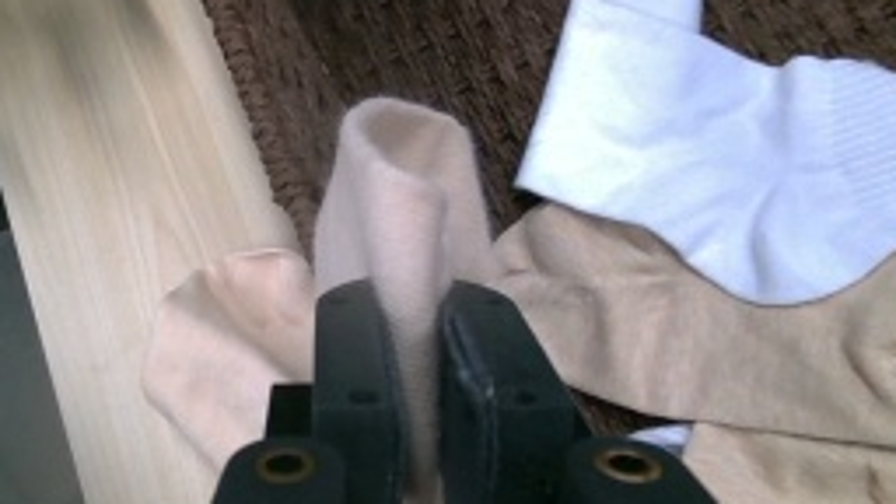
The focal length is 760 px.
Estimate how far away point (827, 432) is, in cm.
22.6
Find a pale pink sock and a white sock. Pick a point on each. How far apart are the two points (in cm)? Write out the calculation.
Pale pink sock: at (397, 211), depth ≈ 10.6 cm
White sock: at (771, 162), depth ≈ 25.7 cm
Gap in the image plane ≈ 14.2 cm
Depth gap = 25.7 - 10.6 = 15.1 cm
Total distance = sqrt(gap in the image plane^2 + depth gap^2) = sqrt(14.2^2 + 15.1^2) = 20.7 cm
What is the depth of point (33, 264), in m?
0.354
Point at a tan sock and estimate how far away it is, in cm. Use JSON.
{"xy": [806, 344], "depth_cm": 23.4}
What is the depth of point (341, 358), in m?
0.087
